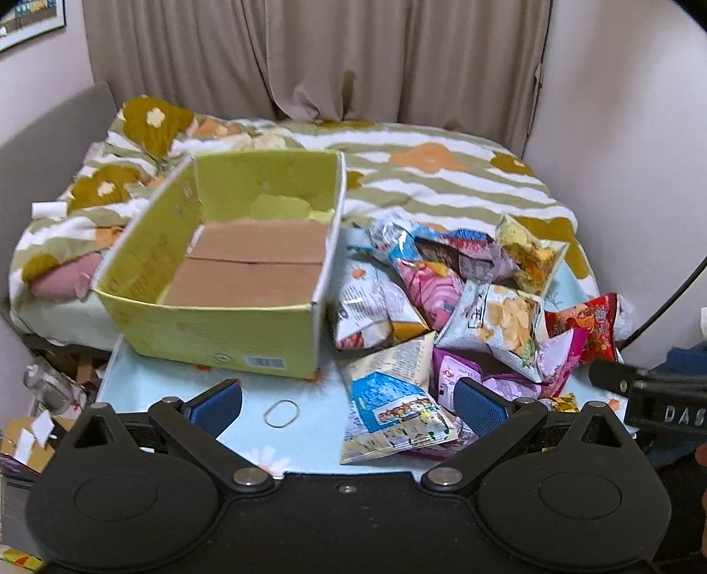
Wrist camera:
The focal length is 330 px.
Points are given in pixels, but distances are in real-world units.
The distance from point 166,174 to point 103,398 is 41.1 in.
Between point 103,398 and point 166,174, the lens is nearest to point 103,398.
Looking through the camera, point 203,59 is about 42.8 in away.
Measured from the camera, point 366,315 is 13.5 in away.
